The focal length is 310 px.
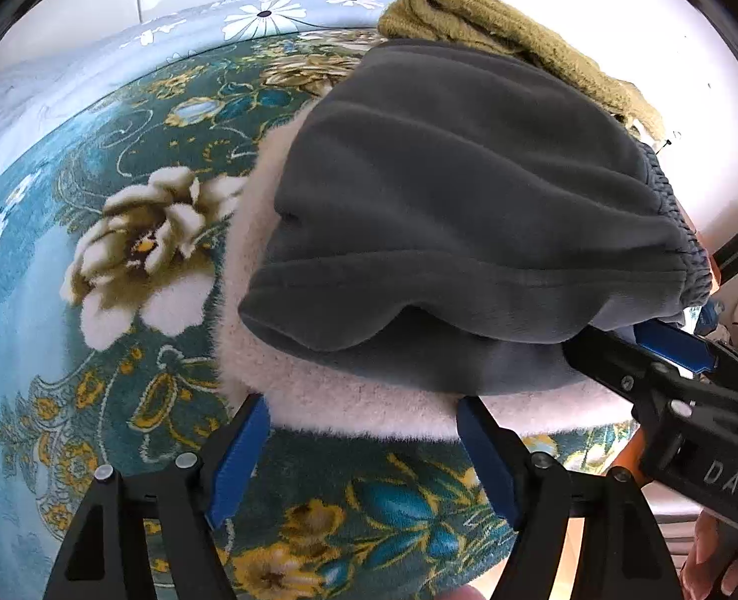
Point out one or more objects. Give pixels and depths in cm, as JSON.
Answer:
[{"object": "fluffy pinkish-white garment", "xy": [362, 409], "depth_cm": 11.1}, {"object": "teal floral blanket", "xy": [129, 235], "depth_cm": 16.8}]

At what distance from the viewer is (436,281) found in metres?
0.067

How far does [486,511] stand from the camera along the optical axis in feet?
0.426

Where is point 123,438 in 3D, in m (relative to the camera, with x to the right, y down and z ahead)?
(-0.135, 0.074, 0.114)

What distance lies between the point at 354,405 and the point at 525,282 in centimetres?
7.4

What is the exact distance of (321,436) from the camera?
0.138 meters

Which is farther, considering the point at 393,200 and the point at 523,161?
the point at 523,161

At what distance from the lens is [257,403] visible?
98 millimetres

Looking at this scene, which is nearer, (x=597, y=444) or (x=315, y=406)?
(x=315, y=406)

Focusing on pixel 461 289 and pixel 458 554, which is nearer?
pixel 461 289

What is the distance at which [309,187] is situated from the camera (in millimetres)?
68

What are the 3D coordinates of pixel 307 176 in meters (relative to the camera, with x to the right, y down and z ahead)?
(-0.015, -0.030, 0.070)

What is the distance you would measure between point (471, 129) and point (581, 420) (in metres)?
0.152

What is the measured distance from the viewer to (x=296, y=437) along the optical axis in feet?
0.444

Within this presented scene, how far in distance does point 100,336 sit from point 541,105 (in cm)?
26.8

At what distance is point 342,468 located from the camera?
5.19 inches

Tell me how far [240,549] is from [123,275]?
18.0 centimetres

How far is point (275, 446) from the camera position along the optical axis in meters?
0.132
